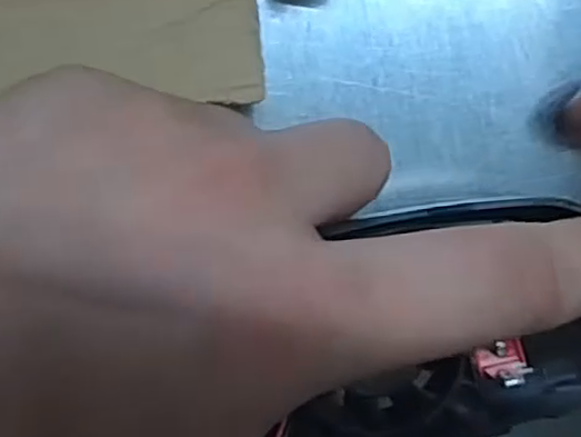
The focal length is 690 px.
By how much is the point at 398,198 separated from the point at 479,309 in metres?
0.063

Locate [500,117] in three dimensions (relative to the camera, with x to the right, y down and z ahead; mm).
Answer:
(55, -28, 193)

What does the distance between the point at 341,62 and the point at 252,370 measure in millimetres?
97

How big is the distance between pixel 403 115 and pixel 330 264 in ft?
0.257

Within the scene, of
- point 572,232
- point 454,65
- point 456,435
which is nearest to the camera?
point 572,232

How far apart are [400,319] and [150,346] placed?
44 mm

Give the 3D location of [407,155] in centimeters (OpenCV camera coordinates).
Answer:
(3.0, -1.8, 19.0)

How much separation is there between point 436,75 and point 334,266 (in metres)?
0.086

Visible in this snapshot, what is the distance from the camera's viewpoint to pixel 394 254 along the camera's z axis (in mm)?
126

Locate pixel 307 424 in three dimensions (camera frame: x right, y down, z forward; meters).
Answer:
(0.003, 0.044, 0.163)

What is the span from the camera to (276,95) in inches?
7.05

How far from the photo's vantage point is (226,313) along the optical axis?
111 mm

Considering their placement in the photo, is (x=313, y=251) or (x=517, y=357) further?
(x=517, y=357)

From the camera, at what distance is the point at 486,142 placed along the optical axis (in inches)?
7.57

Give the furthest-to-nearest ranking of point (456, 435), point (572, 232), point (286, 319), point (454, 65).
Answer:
point (454, 65), point (456, 435), point (572, 232), point (286, 319)

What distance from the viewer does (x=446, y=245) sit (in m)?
0.130

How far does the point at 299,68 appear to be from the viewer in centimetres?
18.1

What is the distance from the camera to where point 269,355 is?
0.115 m

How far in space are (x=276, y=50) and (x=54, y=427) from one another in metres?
0.112

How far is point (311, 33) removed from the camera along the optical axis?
0.182 meters

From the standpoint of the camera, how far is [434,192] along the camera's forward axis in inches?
7.58

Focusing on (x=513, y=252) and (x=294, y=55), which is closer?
(x=513, y=252)

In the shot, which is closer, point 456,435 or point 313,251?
point 313,251
